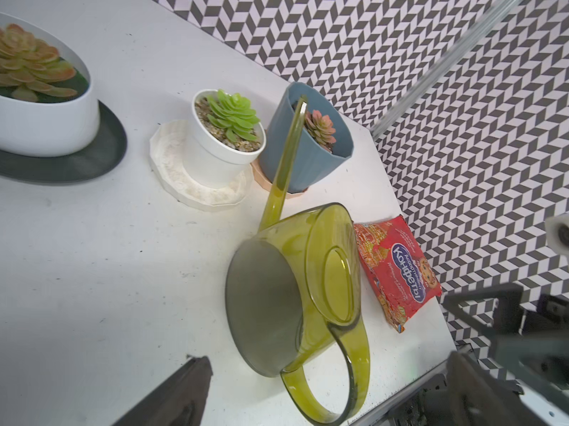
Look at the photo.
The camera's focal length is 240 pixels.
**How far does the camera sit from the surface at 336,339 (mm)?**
About 196 mm.

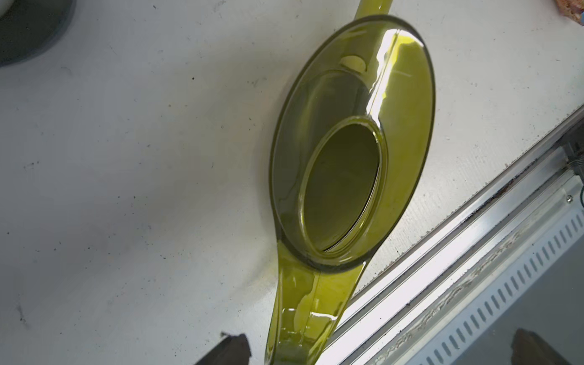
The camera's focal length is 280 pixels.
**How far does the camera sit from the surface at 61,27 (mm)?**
About 258 mm.

